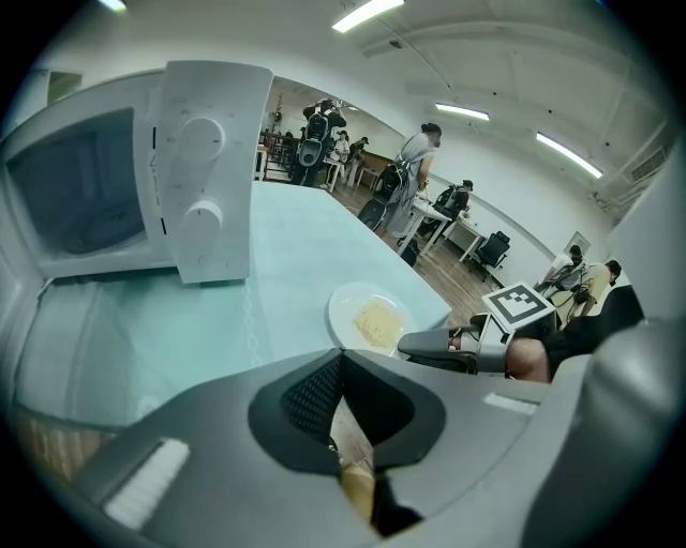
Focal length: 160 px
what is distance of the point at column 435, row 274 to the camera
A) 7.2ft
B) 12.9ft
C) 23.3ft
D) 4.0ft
A
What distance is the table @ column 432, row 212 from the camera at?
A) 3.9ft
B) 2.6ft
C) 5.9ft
C
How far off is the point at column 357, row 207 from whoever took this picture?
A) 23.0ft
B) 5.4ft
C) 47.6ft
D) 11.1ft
D
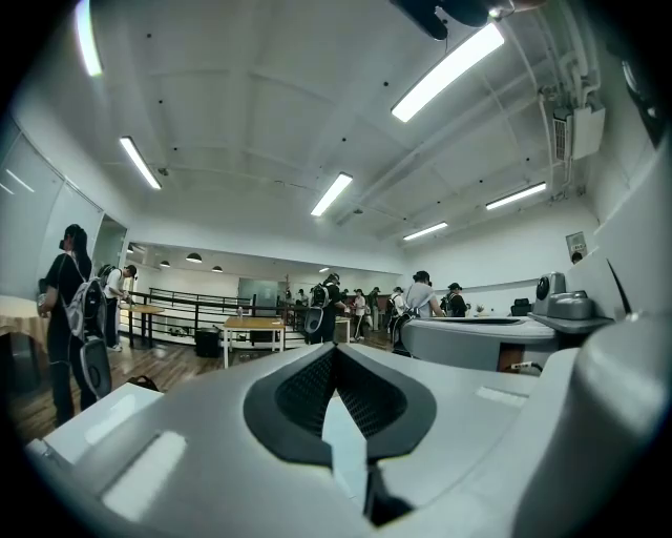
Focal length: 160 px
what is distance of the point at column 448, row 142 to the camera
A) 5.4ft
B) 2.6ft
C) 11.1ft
A
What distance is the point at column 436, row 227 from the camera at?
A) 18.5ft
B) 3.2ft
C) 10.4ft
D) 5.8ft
C
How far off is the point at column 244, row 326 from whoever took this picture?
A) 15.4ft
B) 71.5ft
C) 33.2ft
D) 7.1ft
D
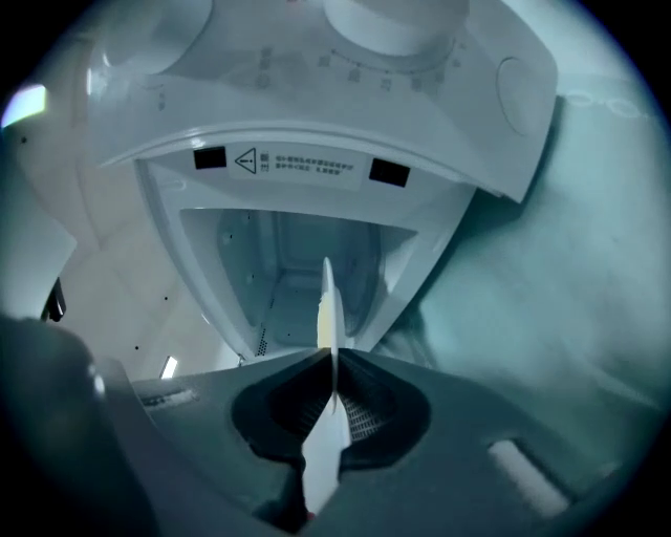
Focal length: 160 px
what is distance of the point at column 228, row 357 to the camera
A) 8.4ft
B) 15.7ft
A
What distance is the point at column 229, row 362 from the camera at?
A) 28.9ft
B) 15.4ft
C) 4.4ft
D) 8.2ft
D
